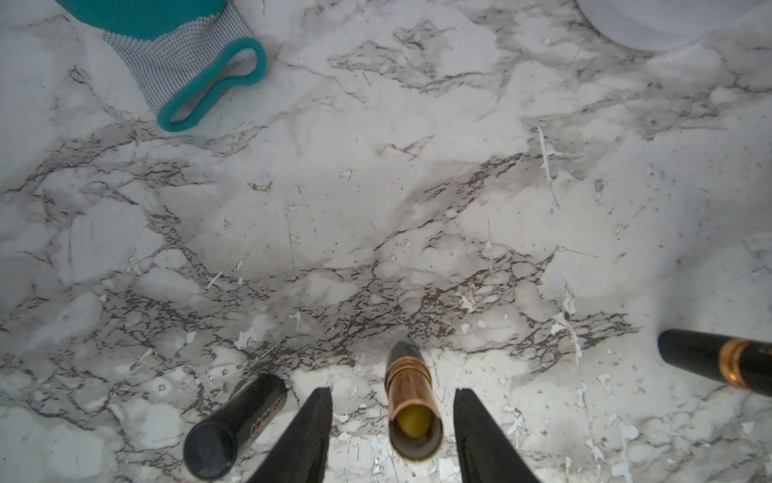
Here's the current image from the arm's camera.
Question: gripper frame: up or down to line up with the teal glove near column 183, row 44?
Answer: up

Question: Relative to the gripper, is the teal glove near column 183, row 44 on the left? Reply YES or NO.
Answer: YES

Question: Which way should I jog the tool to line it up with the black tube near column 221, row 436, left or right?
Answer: left

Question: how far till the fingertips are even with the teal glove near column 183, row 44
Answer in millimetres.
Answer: 123

